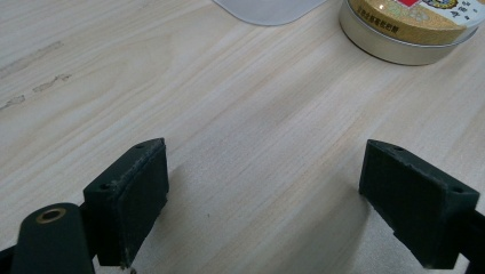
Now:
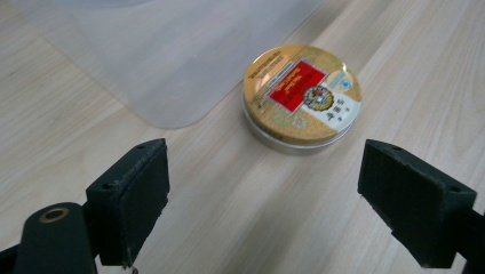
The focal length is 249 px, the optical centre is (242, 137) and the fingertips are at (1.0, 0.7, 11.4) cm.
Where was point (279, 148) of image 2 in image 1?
[382, 55]
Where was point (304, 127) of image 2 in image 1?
[425, 20]
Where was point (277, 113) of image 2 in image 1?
[392, 6]
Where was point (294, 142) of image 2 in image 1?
[409, 38]
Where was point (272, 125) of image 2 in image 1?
[388, 14]
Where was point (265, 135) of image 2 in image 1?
[374, 30]
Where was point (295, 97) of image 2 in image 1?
out of view
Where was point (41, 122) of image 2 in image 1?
[130, 6]
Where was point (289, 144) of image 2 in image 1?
[402, 41]
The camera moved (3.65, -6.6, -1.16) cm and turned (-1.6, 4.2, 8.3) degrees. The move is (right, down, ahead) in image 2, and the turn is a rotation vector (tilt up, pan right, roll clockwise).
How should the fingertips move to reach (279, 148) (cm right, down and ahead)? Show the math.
In image 1: (382, 55)
Lens distortion: small
Corrected for the turn = (382, 55) rotated by (1.6, -4.2, -8.3) degrees = (347, 33)
Shift in y = 33 - 148 = -115 px
Pixels from centre = 33 - 137 = -104 px
Depth = (focal length * move down - pixels from centre * move ahead) / shift = (249 * (-6.6) - (-104) * (-1.16)) / (-115) = (-1643.4 - 120.64) / (-115) = -1764.04 / (-115) = 15.3 cm
Right of the camera = (x - centre x) * depth / focal length = (279 - 242) * 15.3 / 249 = 2.3 cm
Down from the camera = (y - centre y) * depth / focal length = (148 - 137) * 15.3 / 249 = 0.7 cm
Offset = (right, down, depth) - fingertips = (2.3, 0.7, 15.3) - (1.0, 0.7, 11.4) = (1.3, 0.0, 3.9) cm
Would closing now pinch that exact spot? no
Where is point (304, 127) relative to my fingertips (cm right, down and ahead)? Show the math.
In image 1: (425, 20)
Lens distortion: small
Corrected for the turn = (425, 20) rotated by (1.6, -4.2, -8.3) degrees = (382, -6)
Shift in y = -6 - 127 = -133 px
Pixels from centre = -6 - 137 = -143 px
Depth = (focal length * move down - pixels from centre * move ahead) / shift = (249 * (-6.6) - (-143) * (-1.16)) / (-133) = (-1643.4 - 165.88) / (-133) = -1809.28 / (-133) = 13.6 cm
Right of the camera = (x - centre x) * depth / focal length = (304 - 242) * 13.6 / 249 = 3.4 cm
Down from the camera = (y - centre y) * depth / focal length = (127 - 137) * 13.6 / 249 = -0.5 cm
Offset = (right, down, depth) - fingertips = (3.4, -0.5, 13.6) - (1.0, 0.7, 11.4) = (2.4, -1.2, 2.2) cm
Would closing now pinch that exact spot? no
